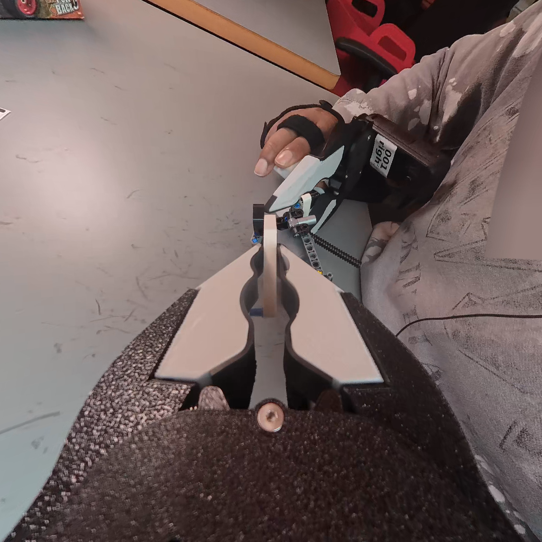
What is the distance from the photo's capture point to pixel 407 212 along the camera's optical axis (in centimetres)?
39.0

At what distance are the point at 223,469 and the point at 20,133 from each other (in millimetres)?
356

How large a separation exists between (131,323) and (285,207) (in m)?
0.161

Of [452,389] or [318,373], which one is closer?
[318,373]

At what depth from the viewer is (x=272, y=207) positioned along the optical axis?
7.56 inches

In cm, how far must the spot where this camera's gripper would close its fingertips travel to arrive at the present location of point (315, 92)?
55.4

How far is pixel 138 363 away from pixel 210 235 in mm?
198

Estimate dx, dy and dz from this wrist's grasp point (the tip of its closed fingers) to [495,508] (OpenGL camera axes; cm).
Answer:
(4.2, -5.9, 11.0)

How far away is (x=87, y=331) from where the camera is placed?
0.570 feet

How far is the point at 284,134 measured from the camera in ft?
0.688

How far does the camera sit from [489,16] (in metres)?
0.678

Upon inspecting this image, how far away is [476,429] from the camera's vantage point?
0.593ft

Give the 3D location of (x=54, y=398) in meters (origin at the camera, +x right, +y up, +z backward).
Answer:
(-0.143, -0.085, -0.151)

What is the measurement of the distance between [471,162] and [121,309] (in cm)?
35.9

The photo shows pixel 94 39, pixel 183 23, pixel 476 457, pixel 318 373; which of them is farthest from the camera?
pixel 183 23

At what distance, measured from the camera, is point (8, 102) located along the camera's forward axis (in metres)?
0.243

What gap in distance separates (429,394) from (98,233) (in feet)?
0.859

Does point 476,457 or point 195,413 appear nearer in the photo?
point 195,413

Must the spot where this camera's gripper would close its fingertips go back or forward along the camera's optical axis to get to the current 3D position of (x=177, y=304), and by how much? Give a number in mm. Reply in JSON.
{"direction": "back", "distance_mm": 63}

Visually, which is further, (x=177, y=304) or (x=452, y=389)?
(x=452, y=389)

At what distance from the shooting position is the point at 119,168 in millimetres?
252

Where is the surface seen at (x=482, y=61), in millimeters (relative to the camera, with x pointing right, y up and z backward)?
(251, 249, -271)

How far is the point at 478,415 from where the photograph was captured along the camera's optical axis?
0.178 metres

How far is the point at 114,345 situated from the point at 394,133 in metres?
0.327

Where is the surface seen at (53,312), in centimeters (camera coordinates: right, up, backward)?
(-16.5, -3.1, -17.2)

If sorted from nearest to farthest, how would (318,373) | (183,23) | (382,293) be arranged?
(318,373), (382,293), (183,23)

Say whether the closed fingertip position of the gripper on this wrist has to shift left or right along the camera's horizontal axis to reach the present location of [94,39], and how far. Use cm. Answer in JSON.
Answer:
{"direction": "left", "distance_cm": 26.5}
